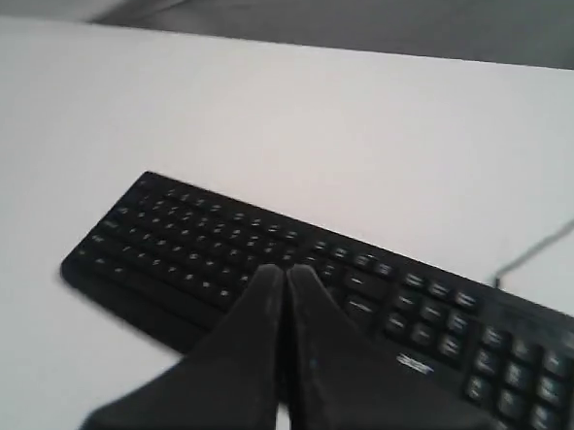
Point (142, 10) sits 120.3 cm from the camera.
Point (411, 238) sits 42.8 cm from the camera.
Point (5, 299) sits 46.1 cm from the camera.
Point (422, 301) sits 36.1 cm from the camera.
